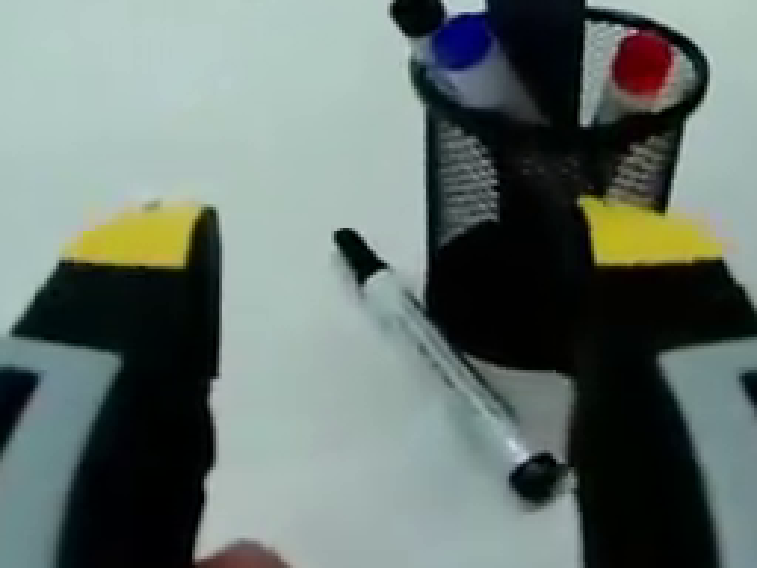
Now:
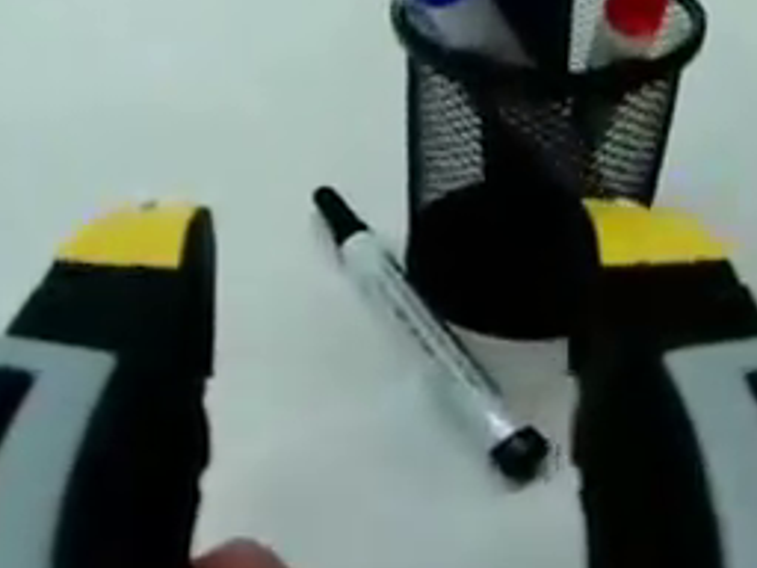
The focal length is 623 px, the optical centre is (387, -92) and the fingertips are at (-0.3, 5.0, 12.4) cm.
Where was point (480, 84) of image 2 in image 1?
[496, 139]
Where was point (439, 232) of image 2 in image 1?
[456, 268]
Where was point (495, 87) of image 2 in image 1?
[510, 141]
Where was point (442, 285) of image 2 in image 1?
[460, 319]
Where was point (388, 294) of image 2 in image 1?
[409, 330]
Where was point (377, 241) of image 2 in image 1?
[396, 279]
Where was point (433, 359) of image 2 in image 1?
[453, 390]
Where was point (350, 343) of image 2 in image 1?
[373, 378]
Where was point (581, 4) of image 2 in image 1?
[590, 62]
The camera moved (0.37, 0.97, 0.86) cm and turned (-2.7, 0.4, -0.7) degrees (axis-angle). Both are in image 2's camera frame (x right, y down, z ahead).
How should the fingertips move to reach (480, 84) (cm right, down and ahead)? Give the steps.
In image 1: (496, 139)
Lens distortion: too large to triangulate
Estimated depth ≈ 13.6 cm
Right of the camera ≈ 2.1 cm
Down from the camera ≈ 4.0 cm
Offset = (right, down, depth) - fingertips = (2.1, 4.0, 13.6) - (-0.3, 5.0, 12.4) = (2.4, -1.0, 1.2) cm
Would closing now pinch that exact spot? maybe
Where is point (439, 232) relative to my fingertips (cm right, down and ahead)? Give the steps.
In image 1: (456, 268)
Lens distortion: too large to triangulate
Estimated depth ≈ 16.2 cm
Right of the camera ≈ 1.5 cm
Down from the camera ≈ 9.4 cm
Offset = (right, down, depth) - fingertips = (1.5, 9.4, 16.2) - (-0.3, 5.0, 12.4) = (1.8, 4.4, 3.8) cm
Would closing now pinch that exact spot? no
